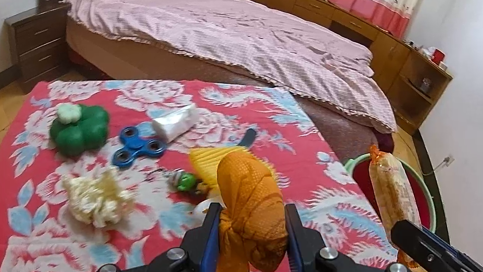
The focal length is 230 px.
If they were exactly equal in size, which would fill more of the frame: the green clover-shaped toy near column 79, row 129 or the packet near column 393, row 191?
the packet
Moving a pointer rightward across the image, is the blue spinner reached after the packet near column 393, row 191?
no
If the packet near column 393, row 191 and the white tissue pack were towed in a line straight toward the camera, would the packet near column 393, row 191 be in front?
yes
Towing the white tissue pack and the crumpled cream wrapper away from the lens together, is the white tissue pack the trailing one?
no
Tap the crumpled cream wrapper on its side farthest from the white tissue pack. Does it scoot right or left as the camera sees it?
right
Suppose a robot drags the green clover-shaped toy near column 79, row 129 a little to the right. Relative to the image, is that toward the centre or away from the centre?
toward the centre
